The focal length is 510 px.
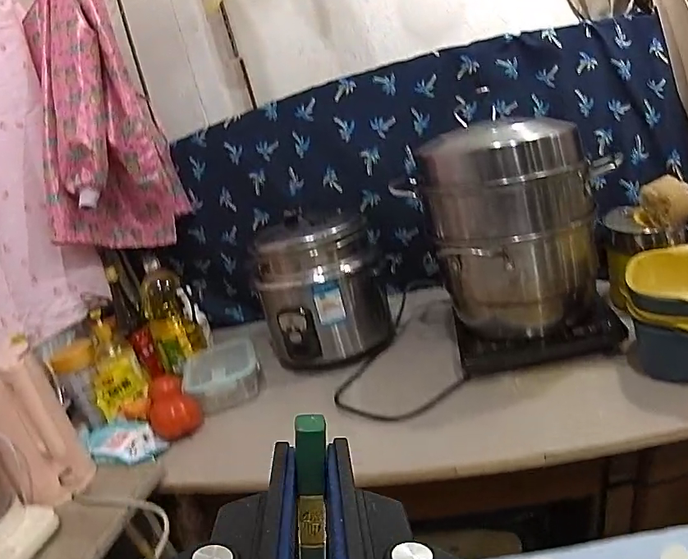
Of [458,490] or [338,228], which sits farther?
[338,228]

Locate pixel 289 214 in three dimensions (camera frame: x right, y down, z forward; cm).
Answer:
(-12.6, -15.3, 118.4)

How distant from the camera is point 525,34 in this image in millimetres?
939

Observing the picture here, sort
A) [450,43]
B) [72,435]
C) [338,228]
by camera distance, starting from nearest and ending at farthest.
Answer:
1. [72,435]
2. [338,228]
3. [450,43]

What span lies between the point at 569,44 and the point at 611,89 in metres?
0.13

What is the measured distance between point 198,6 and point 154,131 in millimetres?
381

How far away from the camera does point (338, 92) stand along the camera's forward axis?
41.68 inches

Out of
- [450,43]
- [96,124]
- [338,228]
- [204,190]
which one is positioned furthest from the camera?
[204,190]

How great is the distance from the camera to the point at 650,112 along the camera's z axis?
85.9 cm

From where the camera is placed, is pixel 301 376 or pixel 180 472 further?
pixel 301 376

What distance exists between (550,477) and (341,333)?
44.9 centimetres

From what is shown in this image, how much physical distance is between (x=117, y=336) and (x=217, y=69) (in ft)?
2.34

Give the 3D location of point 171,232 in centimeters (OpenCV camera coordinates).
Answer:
(-40.4, -11.6, 115.1)

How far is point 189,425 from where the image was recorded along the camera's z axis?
2.759ft

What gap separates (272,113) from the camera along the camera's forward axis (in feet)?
3.61

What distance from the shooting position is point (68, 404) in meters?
0.90

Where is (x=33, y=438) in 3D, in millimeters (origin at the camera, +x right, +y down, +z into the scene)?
(-460, 227, 625)

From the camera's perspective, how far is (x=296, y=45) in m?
1.15

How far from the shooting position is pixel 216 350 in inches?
40.59

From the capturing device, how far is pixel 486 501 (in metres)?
0.74

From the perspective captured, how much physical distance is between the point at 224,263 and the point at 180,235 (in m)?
0.14

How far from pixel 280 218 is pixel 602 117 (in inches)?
30.10

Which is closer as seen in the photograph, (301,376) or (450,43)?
(301,376)
